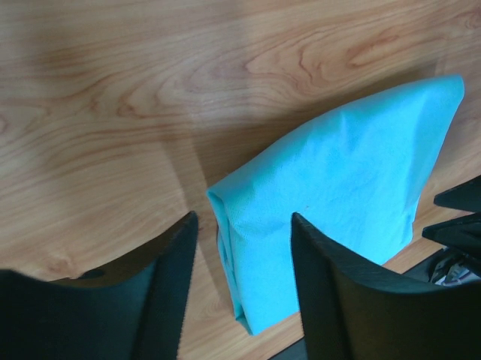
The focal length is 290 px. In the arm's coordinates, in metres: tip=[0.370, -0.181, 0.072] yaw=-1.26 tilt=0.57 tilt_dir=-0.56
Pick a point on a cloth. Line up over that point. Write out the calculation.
Cloth: pixel (353, 169)
Going straight down, the gripper lands at: (222, 196)
Offset right in the image: about 0.111 m
Offset up in the image: about -0.008 m, after correcting for the viewing angle (in raw pixels, the point is above the landing spot)
Image right, in the arm's axes = (cos(yaw), sin(yaw)) = (cos(-1.26), sin(-1.26)) = (0.306, -0.952)
Image up, in the arm's axes = (-sin(yaw), cos(yaw)) = (0.952, 0.306)
Move = offset right * image right + offset up * image up = 0.111 * (0.306, -0.952) + (-0.008) * (0.952, 0.306) = (0.026, -0.108) m
Goal = tip + move = (0.370, -0.181) + (0.026, -0.108) = (0.396, -0.289) m
Distance to move = sqrt(0.026^2 + (-0.108)^2) = 0.111 m
Already lined up (within 0.02 m)? 0.111 >= 0.02, so no
